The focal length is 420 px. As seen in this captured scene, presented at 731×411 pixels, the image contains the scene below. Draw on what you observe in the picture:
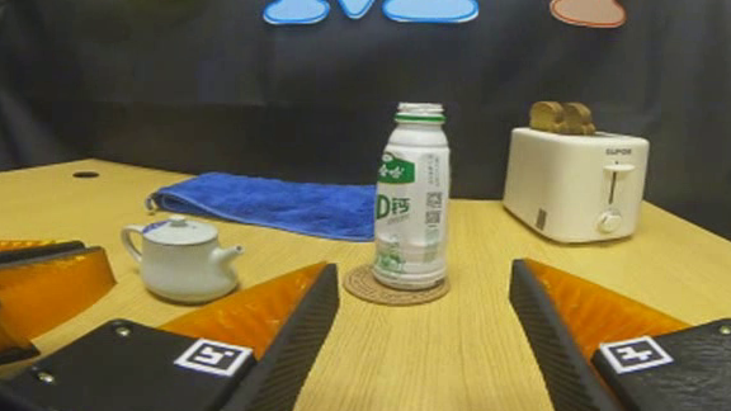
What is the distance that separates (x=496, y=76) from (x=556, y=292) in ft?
1.914

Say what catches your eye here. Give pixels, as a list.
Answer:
- water bottle (413, 197)

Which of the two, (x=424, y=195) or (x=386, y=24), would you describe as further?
(x=386, y=24)

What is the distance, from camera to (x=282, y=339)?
0.099 m

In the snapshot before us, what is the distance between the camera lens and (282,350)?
0.094m

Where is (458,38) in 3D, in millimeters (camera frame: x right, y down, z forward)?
(151, -303, 612)

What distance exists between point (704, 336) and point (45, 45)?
1.133m

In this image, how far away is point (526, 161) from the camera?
0.522 m

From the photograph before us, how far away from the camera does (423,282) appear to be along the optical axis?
0.325m

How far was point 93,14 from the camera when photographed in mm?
725

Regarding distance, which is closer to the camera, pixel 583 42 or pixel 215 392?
pixel 215 392

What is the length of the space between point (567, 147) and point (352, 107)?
0.376 m

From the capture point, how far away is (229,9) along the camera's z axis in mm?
681

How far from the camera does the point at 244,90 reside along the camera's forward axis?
71.3 centimetres

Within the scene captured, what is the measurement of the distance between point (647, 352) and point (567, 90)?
0.640 meters

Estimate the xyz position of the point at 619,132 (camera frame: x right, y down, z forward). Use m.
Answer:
(0.428, -0.128, 0.601)

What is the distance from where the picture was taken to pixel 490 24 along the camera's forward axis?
59.4cm
